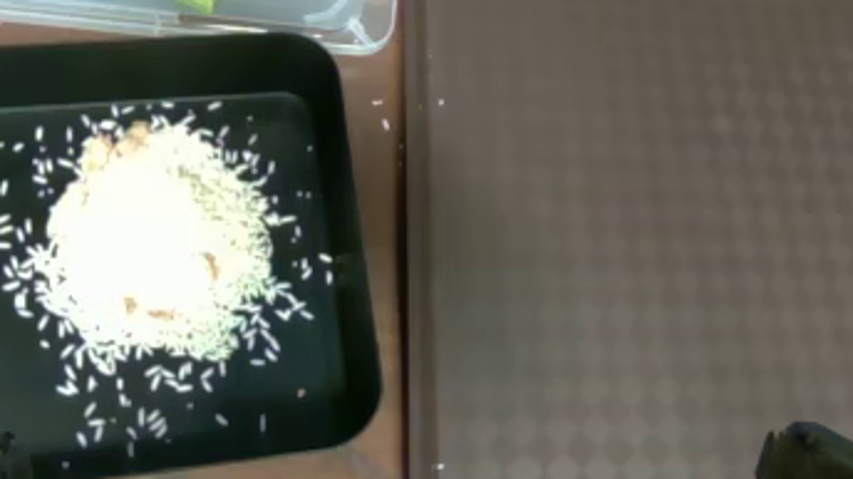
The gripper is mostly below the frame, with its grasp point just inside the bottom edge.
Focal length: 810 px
**Please find the distance between the dark brown serving tray seen at (698, 281) and the gripper's fingertips. In cm, please. Leave out the unit.**
33.9

